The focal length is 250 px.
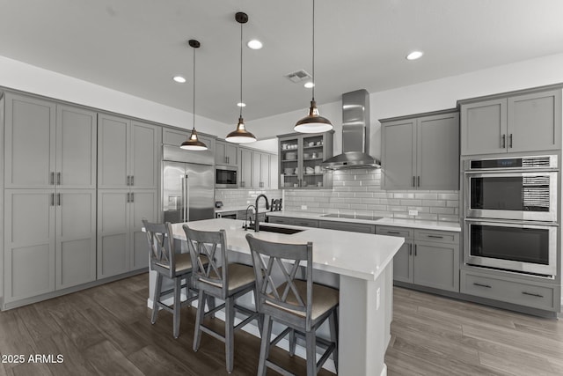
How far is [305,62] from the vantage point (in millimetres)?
3137

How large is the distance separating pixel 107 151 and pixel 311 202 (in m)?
3.52

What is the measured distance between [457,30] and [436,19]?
342mm

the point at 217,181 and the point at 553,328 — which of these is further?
the point at 217,181

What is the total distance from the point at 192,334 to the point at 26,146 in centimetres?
293

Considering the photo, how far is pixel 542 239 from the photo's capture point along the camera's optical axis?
8.72 feet

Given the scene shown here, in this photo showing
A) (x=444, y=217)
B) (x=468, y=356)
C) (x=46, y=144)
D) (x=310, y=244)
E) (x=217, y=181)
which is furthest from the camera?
(x=217, y=181)

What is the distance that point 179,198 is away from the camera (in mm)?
4473

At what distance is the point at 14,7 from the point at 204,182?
3.19 m

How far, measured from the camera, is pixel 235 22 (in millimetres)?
2391

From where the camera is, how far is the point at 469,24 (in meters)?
2.39

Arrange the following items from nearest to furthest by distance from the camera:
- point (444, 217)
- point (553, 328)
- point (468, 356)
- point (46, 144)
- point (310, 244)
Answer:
1. point (310, 244)
2. point (468, 356)
3. point (553, 328)
4. point (46, 144)
5. point (444, 217)

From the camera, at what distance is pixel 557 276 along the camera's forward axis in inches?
103

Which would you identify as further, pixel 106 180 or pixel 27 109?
pixel 106 180

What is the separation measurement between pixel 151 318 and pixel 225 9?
313cm

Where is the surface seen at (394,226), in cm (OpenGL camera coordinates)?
(157, -54, -346)

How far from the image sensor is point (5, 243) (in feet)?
9.28

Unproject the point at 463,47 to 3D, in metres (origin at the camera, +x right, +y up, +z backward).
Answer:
(2.04, 1.58, -2.80)

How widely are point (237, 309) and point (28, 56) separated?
3.82 m

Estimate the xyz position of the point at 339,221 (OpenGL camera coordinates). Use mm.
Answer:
(899, -522, -3883)

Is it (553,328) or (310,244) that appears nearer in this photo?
(310,244)

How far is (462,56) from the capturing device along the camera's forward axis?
3012 mm

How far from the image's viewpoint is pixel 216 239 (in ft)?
6.12
